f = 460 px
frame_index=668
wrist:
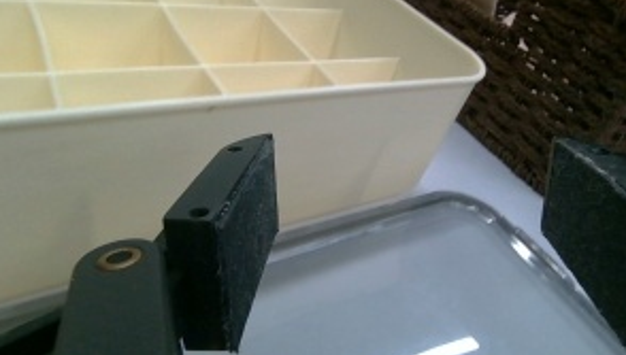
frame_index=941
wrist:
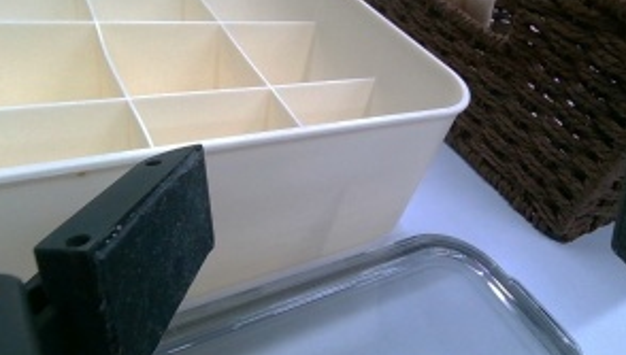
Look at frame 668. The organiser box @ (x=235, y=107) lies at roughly 14.7 cm from the camera.
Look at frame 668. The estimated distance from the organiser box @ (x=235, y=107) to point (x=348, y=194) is 8.4 cm.
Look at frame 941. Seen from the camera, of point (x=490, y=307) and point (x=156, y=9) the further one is point (x=156, y=9).
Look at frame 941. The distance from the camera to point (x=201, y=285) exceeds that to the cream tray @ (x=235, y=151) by 3.9 cm.
